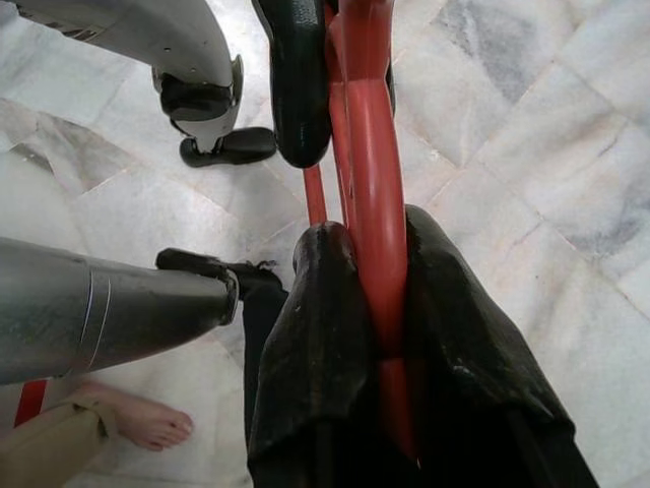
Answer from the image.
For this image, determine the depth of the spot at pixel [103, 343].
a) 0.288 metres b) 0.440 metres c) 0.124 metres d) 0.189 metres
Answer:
a
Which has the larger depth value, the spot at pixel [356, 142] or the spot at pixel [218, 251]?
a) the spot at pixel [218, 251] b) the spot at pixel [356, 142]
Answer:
a
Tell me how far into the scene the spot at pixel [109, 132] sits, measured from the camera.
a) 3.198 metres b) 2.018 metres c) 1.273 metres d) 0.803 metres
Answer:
d
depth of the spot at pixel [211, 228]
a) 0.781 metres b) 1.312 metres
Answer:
a
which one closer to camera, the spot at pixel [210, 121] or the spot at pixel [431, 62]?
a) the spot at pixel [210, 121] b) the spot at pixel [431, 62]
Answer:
a
